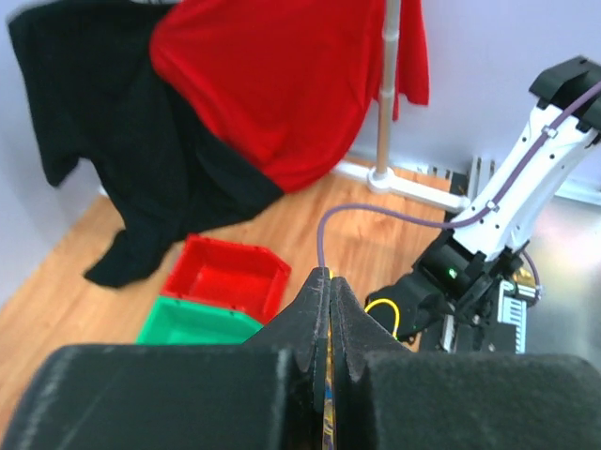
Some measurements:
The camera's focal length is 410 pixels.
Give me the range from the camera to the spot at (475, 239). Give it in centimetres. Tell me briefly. The spot at (475, 239) appears at a camera distance of 45.6 centimeters.
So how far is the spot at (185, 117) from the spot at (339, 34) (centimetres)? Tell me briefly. The distance from the spot at (185, 117) to the spot at (339, 34) is 30.1 centimeters.
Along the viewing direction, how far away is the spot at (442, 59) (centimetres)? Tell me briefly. In this image, the depth of the spot at (442, 59) is roughly 73.9 centimeters.
